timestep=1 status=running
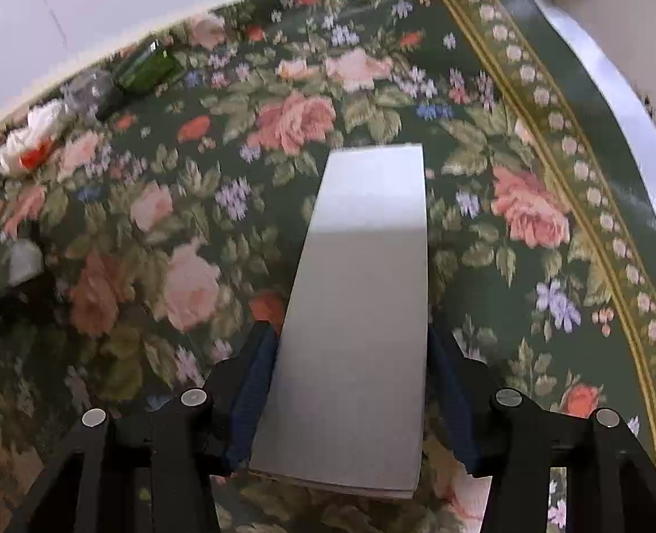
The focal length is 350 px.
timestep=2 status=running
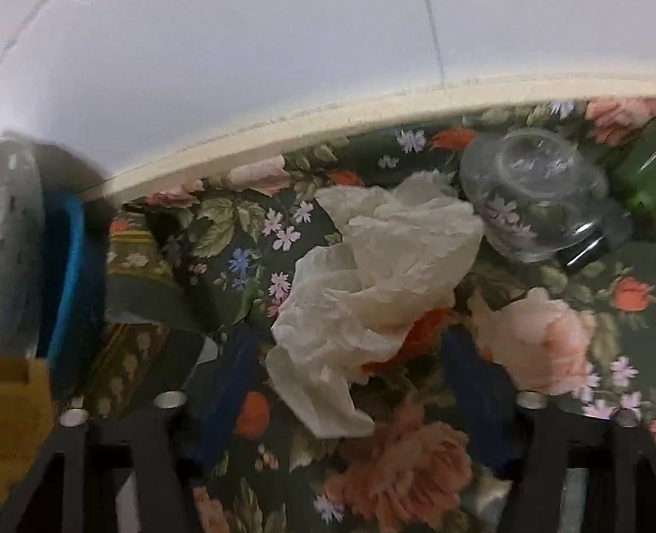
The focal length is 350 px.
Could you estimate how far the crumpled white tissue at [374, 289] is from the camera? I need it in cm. 11.1
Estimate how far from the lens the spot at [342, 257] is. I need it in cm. 12.8
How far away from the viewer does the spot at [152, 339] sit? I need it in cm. 16.4
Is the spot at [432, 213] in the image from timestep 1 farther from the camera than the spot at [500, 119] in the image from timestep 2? yep
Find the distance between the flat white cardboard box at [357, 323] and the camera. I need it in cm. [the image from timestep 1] 10.5
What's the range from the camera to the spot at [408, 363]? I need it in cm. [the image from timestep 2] 12.9
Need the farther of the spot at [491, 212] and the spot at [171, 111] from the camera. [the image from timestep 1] spot at [171, 111]
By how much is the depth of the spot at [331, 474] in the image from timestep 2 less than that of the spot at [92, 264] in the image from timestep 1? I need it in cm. 6.1
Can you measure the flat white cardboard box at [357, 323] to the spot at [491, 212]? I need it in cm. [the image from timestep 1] 10.9
